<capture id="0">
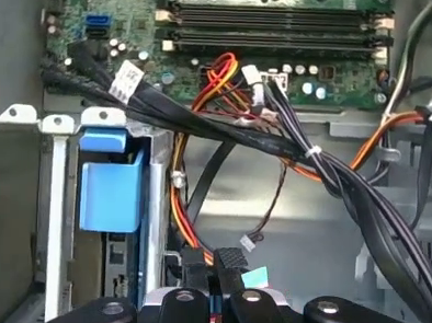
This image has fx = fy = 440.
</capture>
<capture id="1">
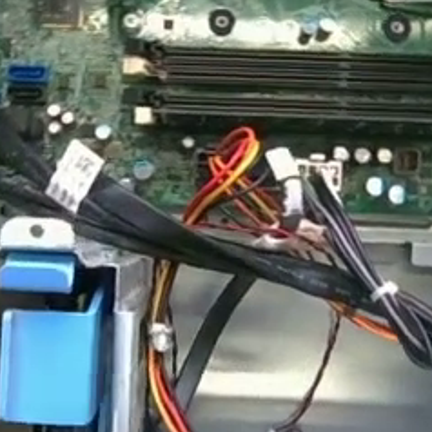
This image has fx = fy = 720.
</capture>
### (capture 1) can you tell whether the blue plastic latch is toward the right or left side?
left

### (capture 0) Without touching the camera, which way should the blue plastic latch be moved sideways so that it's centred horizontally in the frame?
right

